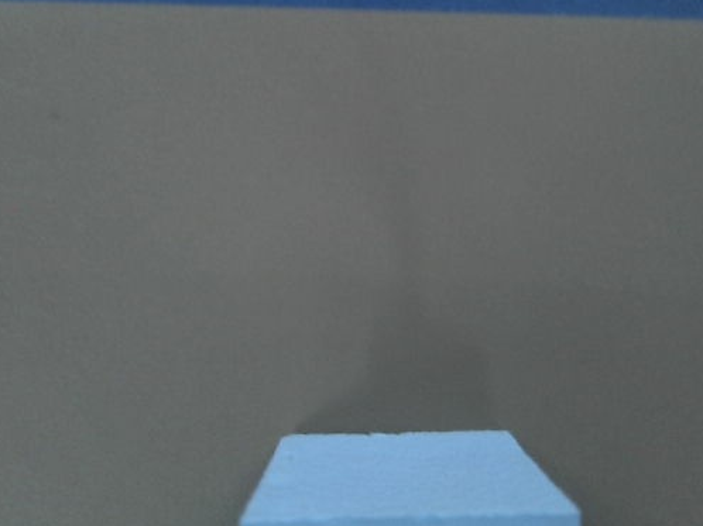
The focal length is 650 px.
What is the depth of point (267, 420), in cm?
17.4
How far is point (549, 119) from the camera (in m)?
0.180
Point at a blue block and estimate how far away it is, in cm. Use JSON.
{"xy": [412, 497], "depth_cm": 11.5}
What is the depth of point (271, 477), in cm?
13.1
